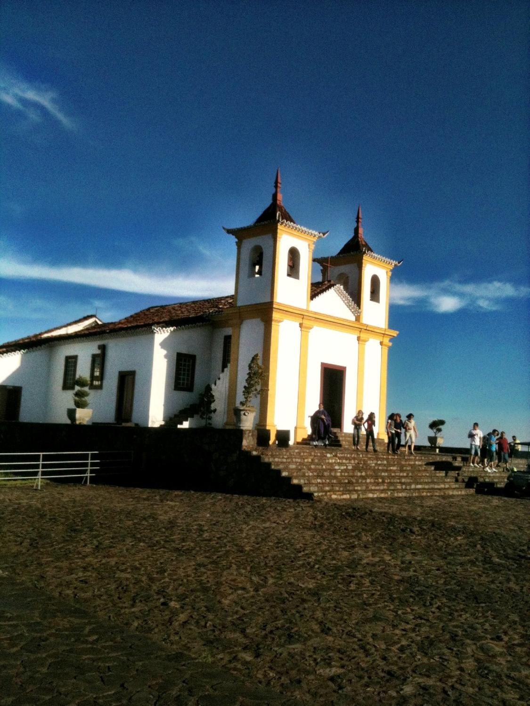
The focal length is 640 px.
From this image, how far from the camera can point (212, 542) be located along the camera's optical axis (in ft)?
29.9

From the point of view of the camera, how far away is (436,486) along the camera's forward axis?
17.7 metres

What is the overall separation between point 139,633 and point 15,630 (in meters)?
0.98

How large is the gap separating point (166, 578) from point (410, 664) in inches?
123

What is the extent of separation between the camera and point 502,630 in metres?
5.71

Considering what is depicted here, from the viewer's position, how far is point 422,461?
65.3 feet

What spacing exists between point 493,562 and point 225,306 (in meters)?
17.3

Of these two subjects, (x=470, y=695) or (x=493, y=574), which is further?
(x=493, y=574)

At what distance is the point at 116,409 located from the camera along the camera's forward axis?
23562 mm

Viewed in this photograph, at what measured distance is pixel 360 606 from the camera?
246 inches

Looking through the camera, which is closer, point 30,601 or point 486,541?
point 30,601

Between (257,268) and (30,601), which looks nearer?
(30,601)

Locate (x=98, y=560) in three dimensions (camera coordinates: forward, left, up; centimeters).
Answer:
(785, 204, -254)

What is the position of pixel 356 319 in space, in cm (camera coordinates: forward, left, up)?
(2372, -340, 123)

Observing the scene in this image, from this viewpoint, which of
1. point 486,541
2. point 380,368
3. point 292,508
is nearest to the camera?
point 486,541

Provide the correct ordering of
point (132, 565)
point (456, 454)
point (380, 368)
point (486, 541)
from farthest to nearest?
point (456, 454), point (380, 368), point (486, 541), point (132, 565)

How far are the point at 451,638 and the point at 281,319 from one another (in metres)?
15.9

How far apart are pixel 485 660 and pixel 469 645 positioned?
33cm

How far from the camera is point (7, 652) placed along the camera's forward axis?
469cm

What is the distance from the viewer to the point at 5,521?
34.7 ft

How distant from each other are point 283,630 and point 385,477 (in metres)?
12.2

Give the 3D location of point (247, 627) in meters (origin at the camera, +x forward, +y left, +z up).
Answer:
(5.54, 0.15, -2.37)

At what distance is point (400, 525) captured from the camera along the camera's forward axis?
11094 millimetres
